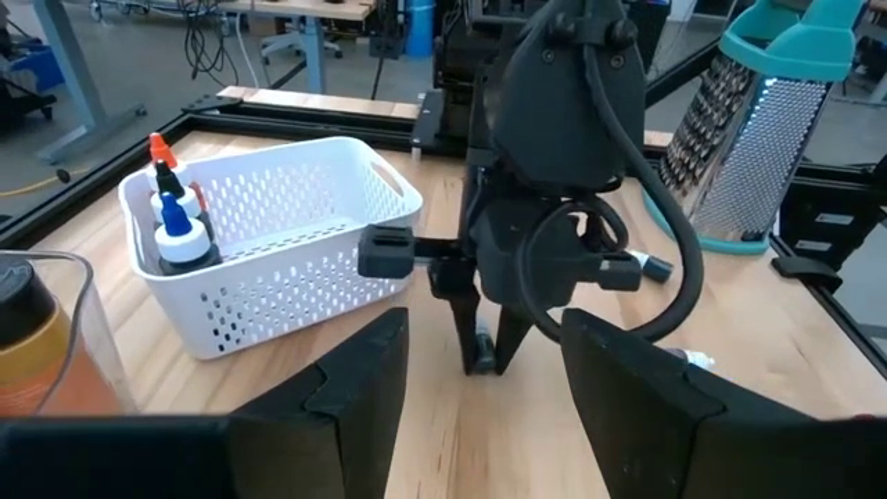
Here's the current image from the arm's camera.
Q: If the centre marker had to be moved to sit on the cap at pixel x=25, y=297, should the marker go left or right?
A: left
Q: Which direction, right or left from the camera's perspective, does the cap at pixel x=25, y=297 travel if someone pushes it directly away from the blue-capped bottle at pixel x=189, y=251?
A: left
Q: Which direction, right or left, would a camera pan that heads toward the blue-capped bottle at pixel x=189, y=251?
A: left
